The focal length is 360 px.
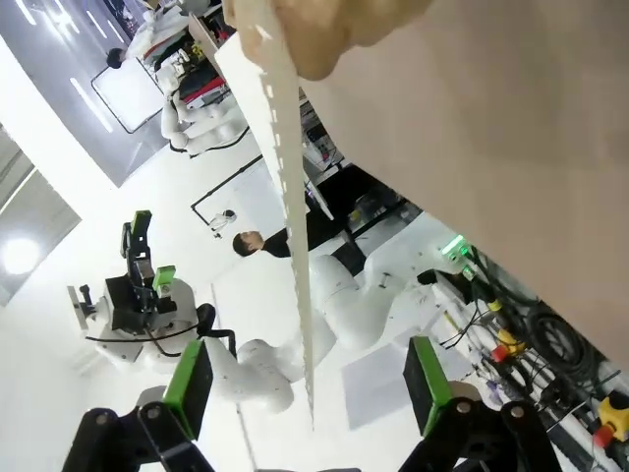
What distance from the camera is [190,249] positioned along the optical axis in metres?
3.11

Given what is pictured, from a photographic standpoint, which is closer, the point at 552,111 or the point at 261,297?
the point at 552,111

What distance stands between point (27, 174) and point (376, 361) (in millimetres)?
3687

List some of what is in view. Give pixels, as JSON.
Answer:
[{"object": "paper", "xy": [287, 187]}]

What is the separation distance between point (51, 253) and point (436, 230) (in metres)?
3.82

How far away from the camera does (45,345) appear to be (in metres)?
3.00

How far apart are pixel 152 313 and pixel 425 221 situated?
593 mm

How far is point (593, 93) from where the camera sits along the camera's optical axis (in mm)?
145

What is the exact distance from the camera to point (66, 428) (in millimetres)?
2426

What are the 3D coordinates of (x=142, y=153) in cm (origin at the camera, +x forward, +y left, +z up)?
(352.1, 190.2, 99.0)

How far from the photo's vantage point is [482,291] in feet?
2.33

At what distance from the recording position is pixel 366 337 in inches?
28.47

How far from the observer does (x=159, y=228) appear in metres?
3.06

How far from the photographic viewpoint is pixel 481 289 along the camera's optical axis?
71.2 cm

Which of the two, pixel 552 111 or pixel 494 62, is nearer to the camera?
pixel 552 111

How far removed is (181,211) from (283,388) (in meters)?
2.52

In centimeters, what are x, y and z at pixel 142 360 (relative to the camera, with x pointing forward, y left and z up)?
(46.9, 25.6, -17.2)

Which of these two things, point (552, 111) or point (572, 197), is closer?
point (552, 111)
